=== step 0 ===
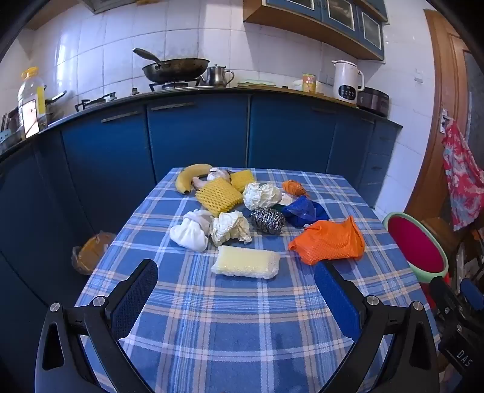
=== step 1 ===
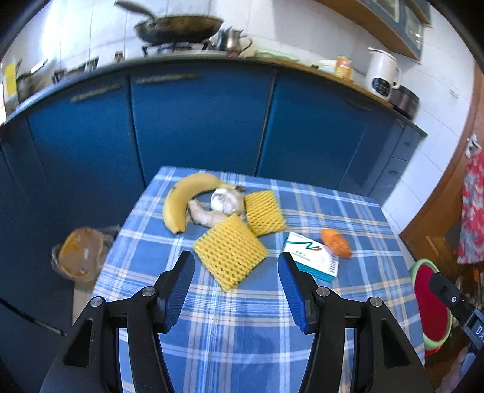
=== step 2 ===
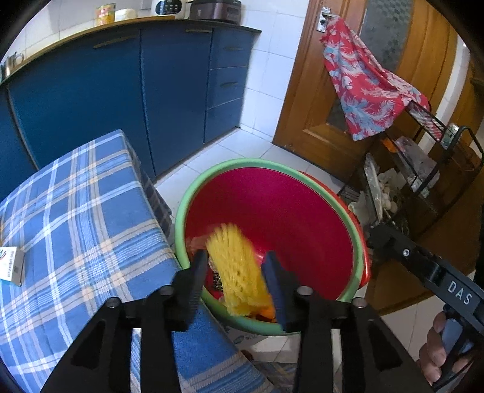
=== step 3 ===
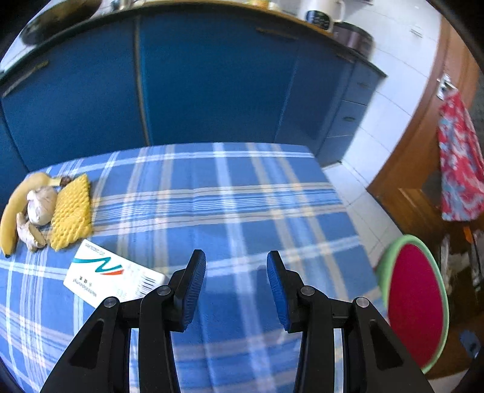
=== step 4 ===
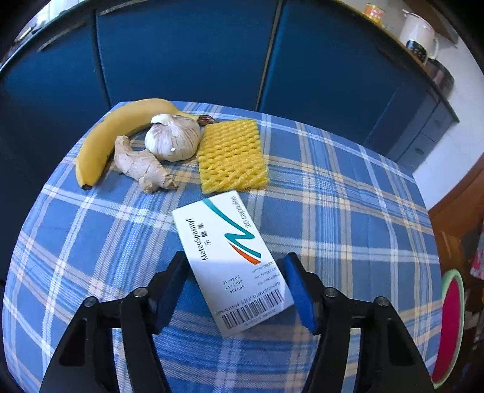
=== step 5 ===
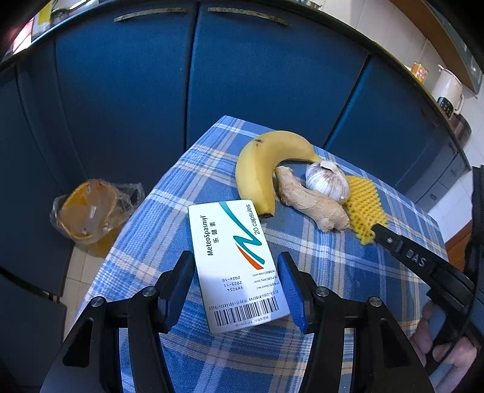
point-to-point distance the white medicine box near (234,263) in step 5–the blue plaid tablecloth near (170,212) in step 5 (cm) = 7.6
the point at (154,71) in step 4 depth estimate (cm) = 29.8
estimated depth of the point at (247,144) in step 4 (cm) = 16.6
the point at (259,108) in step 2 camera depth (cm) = 117.0
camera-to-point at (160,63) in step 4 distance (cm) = 28.3
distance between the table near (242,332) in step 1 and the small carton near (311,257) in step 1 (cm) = 14.2
